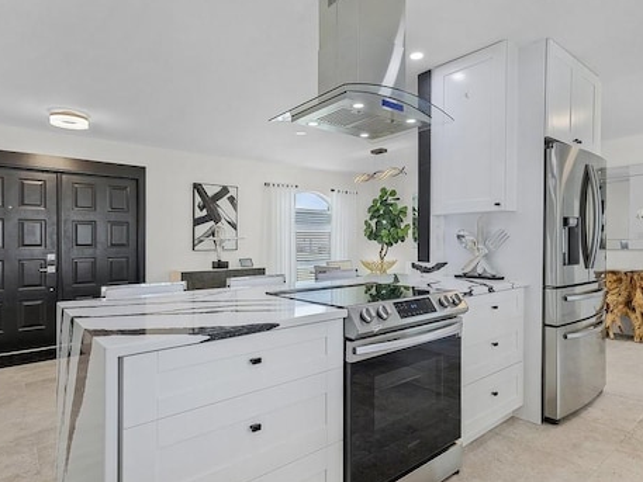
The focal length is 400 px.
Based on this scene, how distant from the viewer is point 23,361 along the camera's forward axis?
4.35 m

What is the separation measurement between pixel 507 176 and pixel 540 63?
779 millimetres

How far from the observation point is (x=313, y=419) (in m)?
1.55

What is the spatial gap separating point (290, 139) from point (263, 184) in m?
1.57

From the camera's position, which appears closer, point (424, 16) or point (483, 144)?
point (424, 16)

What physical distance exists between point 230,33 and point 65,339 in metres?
2.03

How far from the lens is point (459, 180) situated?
2.97m

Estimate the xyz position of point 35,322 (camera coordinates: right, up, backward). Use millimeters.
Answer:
(-3288, -948, -4813)

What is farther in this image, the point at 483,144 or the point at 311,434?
the point at 483,144

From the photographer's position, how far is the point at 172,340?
122cm

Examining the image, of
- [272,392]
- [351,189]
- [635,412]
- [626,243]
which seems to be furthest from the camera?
[351,189]

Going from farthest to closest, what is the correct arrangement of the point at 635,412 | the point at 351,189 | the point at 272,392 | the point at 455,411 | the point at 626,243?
the point at 351,189
the point at 626,243
the point at 635,412
the point at 455,411
the point at 272,392

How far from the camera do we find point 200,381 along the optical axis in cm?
128

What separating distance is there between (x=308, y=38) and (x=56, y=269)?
13.5 ft

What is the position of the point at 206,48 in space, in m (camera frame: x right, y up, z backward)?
(-0.79, 1.34, -2.85)

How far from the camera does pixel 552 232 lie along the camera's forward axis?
103 inches

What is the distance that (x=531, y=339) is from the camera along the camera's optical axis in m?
2.70

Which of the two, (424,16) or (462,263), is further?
(462,263)

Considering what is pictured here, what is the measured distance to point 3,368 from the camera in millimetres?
4091

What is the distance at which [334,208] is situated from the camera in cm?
749

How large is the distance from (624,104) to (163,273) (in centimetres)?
579

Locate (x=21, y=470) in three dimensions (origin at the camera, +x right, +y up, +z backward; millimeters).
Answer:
(-1627, -1252, -2262)

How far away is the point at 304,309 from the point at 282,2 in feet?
5.75
